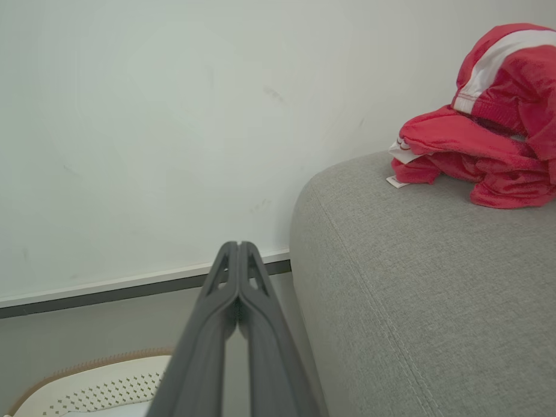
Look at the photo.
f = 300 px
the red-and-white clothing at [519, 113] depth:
12 inches
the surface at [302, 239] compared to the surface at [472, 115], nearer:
the surface at [472, 115]
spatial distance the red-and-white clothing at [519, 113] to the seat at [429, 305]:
8 inches
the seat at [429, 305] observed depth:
9 inches
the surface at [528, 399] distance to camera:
7 inches
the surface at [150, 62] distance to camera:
19 inches
